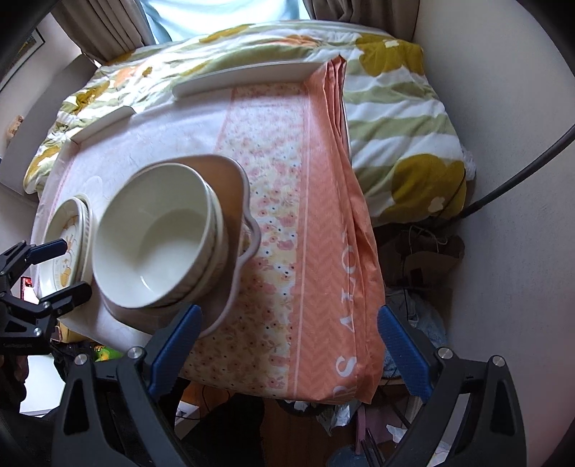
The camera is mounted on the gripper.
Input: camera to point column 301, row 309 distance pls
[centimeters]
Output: 18.6
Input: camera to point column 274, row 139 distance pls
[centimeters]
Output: 24.0
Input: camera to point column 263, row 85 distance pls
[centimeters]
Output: 26.7
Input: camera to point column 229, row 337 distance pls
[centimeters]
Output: 18.5
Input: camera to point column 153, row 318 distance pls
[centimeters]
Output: 13.2
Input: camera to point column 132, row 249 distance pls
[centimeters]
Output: 16.4
